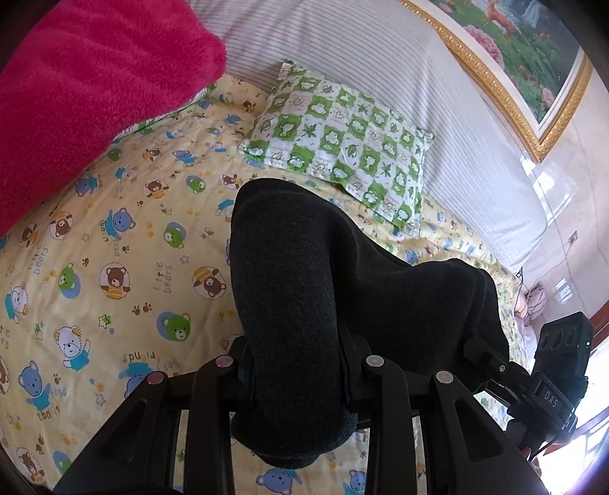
Work out how far the green checked pillow at pixel column 343, row 145 is from the camera's viewpoint. Answer in a sentence. The green checked pillow at pixel column 343, row 145 has a depth from the camera of 13.4 inches.
Work out how far the dark pants at pixel column 289, row 305 is from the camera's viewpoint. Answer in a sentence. The dark pants at pixel column 289, row 305 has a depth from the camera of 3.6 inches.
Work out how far the surface at column 421, row 181 is from the camera's viewpoint. Answer in a sentence. The surface at column 421, row 181 has a depth from the camera of 16.5 inches.
Work out how far the surface at column 204, row 155 is from the camera's viewpoint. Answer in a sentence. The surface at column 204, row 155 has a depth from the camera of 11.0 inches.
Work out how far the bed at pixel column 114, row 274 is from the camera's viewpoint. Answer in a sentence. The bed at pixel column 114, row 274 has a depth from the camera of 5.8 inches.
